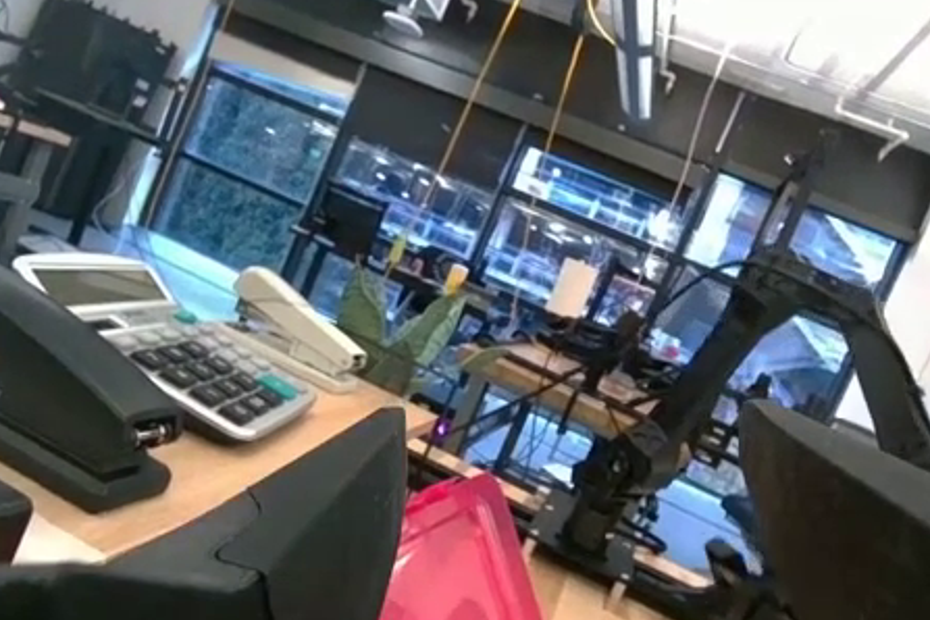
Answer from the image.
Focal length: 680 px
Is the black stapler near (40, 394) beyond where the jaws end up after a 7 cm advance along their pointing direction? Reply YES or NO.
YES.
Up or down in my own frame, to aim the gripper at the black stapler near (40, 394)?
Down.
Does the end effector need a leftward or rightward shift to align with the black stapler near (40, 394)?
Left.
